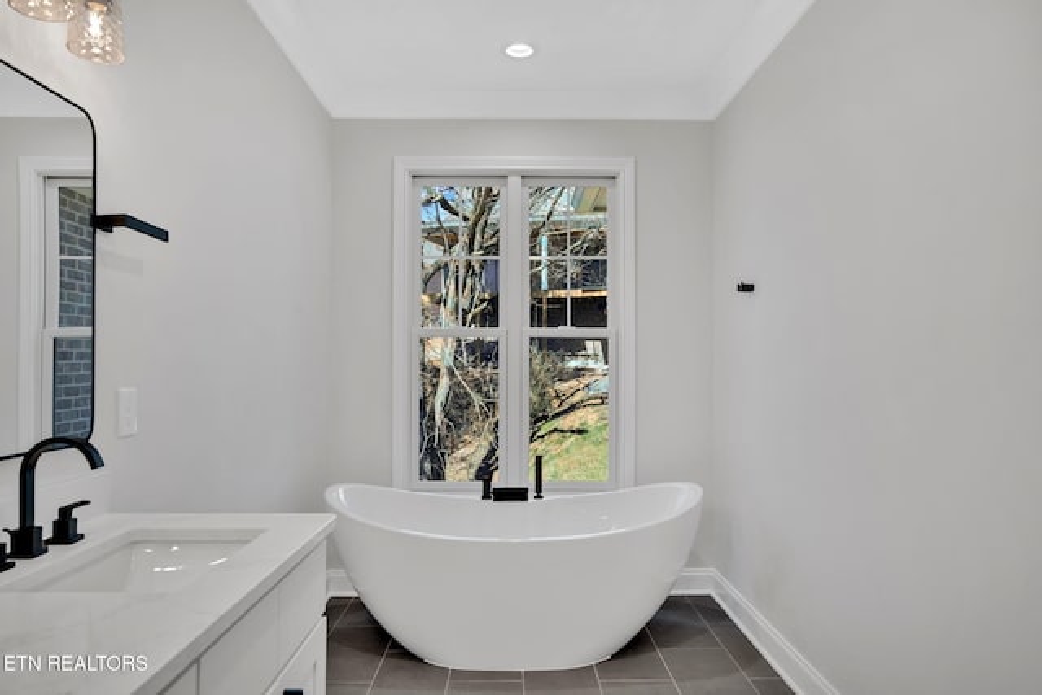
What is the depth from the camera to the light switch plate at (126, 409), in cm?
164.8
